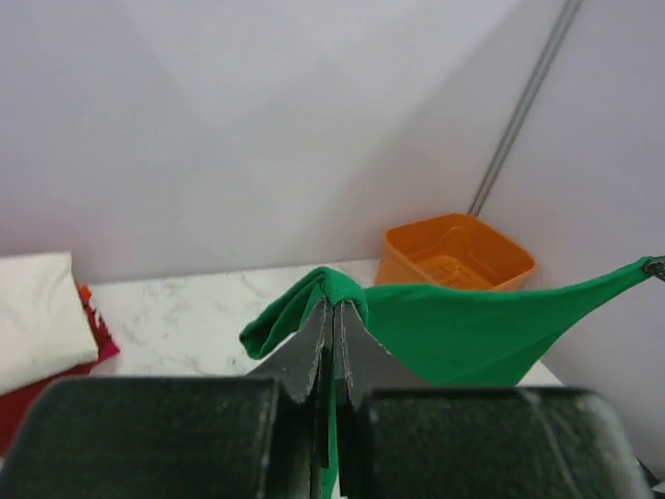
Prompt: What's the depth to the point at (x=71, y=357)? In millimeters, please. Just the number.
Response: 549

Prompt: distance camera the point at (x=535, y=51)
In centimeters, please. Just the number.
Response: 96.8

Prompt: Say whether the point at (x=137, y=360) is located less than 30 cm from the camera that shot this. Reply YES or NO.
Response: NO

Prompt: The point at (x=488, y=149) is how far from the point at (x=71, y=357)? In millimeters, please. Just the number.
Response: 1042

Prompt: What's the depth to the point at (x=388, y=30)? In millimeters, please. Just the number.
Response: 789

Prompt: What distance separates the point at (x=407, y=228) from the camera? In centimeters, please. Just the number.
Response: 106.7

